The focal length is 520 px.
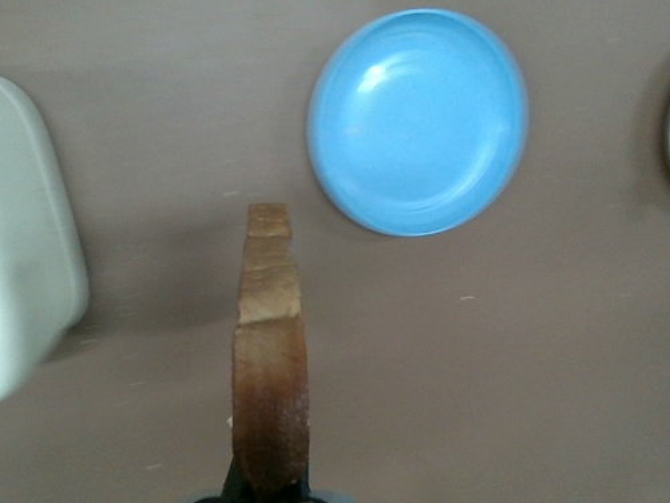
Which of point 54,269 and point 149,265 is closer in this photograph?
point 54,269

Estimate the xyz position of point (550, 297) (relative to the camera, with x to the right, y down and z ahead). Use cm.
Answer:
(23.7, 5.2, 58.5)

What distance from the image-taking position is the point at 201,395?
0.525 meters

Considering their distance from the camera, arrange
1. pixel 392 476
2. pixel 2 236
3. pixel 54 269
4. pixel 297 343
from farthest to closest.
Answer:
pixel 392 476
pixel 54 269
pixel 2 236
pixel 297 343

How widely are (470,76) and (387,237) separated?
0.167 meters

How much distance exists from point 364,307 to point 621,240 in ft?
0.968

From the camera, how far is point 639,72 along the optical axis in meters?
0.539

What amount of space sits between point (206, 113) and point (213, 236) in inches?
4.40

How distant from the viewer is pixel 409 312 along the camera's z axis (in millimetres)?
552

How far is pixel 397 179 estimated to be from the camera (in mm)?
505

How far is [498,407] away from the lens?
609mm

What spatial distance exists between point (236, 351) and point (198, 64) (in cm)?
37.3

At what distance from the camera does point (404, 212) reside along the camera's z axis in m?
0.511

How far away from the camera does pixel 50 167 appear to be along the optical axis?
16.83 inches

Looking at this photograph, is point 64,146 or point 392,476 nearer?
point 64,146

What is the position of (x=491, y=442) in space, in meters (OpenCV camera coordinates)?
(0.187, 0.228, 0.620)

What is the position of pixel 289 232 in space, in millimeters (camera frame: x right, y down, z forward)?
(-18, -8, 208)

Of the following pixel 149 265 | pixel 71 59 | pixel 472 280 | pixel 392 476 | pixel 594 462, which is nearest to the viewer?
pixel 71 59

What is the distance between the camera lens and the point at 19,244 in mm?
340

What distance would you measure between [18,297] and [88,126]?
0.178 metres

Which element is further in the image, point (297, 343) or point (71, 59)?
point (71, 59)

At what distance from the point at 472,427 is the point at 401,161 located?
326mm

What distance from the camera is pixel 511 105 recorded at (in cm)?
49.8
